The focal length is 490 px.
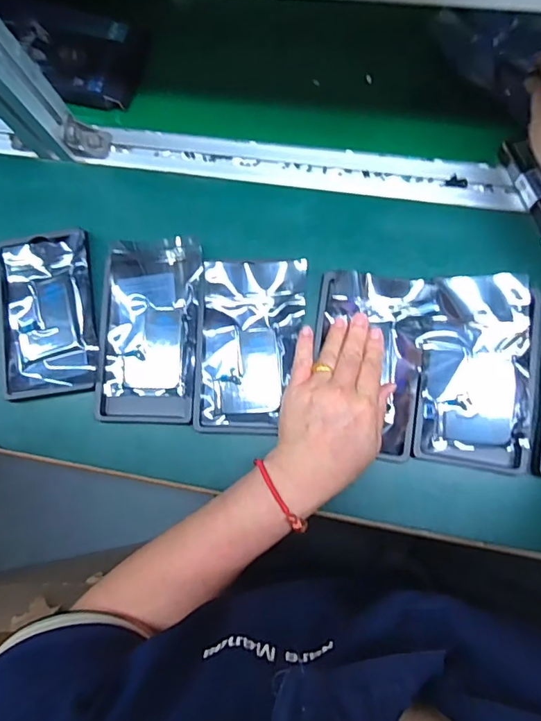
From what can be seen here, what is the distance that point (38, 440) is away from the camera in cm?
45.6

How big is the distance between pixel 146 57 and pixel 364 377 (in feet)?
1.312

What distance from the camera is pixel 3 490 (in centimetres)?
118.4

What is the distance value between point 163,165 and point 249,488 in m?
0.330

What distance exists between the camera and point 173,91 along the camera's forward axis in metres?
0.507

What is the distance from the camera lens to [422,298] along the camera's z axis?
0.438m

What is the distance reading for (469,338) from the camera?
433mm

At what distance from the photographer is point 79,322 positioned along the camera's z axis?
1.503 feet

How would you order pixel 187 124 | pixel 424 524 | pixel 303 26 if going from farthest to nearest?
1. pixel 187 124
2. pixel 303 26
3. pixel 424 524

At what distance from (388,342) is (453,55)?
277 millimetres

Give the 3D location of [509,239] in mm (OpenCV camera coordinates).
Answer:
(218, -112, 454)

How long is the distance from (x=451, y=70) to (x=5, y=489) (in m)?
1.235

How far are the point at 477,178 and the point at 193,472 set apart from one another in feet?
1.263

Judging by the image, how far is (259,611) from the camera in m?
0.305

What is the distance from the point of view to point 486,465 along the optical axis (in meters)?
0.424

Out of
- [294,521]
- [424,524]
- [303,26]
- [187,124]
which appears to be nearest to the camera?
[294,521]

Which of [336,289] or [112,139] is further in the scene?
[112,139]

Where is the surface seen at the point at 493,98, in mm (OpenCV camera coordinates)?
(209, -246, 459)

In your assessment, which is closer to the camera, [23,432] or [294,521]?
[294,521]

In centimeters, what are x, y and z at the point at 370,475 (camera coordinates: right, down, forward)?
(8.4, 9.7, 42.3)

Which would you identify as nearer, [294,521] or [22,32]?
[294,521]

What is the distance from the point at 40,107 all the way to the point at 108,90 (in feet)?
0.286

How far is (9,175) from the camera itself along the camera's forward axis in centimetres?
49.3
